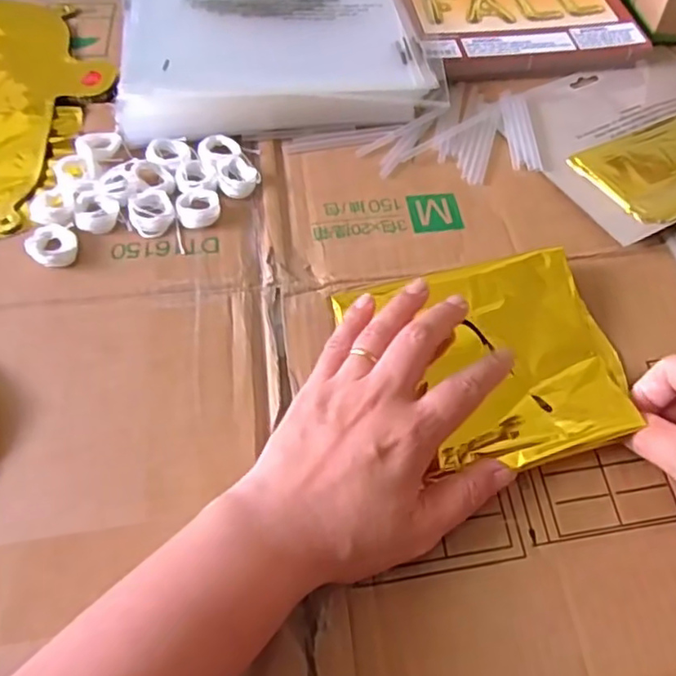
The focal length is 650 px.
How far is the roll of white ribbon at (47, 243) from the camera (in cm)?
38.8
